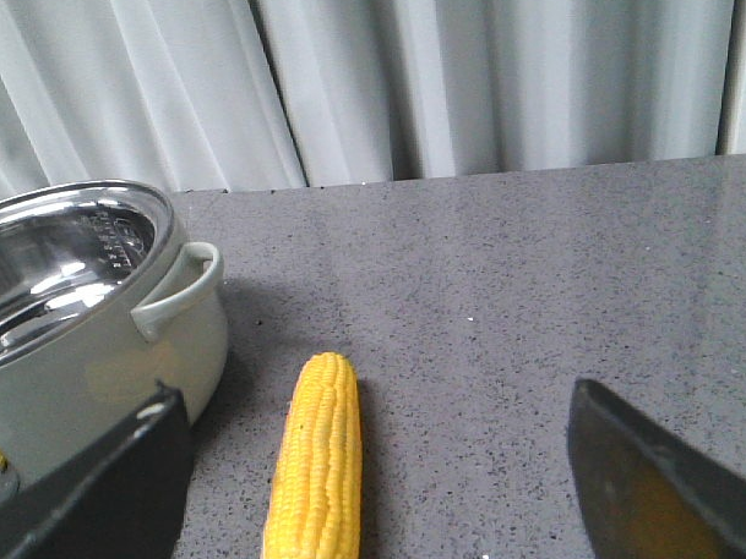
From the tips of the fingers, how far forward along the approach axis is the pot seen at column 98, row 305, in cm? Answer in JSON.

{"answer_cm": 20.7}

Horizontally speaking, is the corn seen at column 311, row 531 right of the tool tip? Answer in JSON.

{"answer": false}

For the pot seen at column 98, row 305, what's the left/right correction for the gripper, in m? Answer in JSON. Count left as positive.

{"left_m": 0.150}

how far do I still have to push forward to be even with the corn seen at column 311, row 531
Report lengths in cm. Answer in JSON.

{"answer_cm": 12.9}

